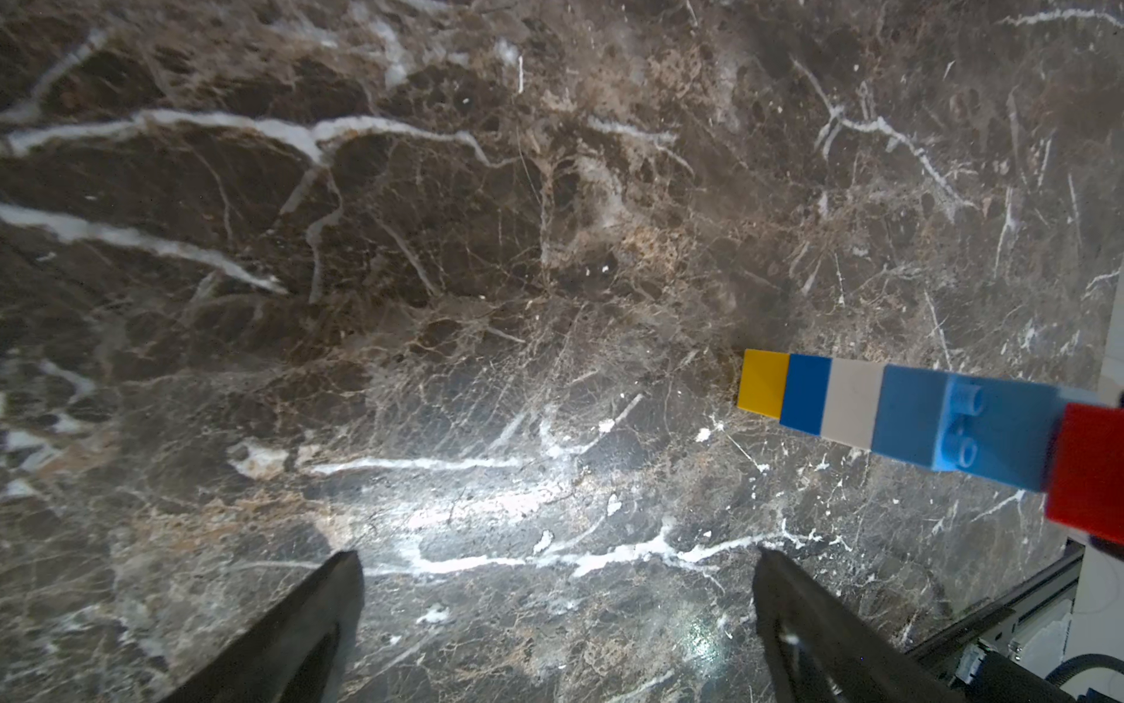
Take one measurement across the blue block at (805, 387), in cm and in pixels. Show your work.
Physical size ≈ 3.1 cm
Edge pixels: (799, 429), (811, 355)
Size in pixels = √((811 − 799)² + (429 − 355)²) = 75 px
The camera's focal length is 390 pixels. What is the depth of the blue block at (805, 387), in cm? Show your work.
Distance from the camera = focal length × physical size / size in pixels = 390 × 3.1 / 75 = 16.1 cm
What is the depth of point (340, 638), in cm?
8.5
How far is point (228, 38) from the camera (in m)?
0.12
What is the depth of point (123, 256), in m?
0.12
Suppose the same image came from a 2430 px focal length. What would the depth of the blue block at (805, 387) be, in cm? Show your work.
Distance from the camera = focal length × physical size / size in pixels = 2430 × 3.1 / 75 = 100.4 cm
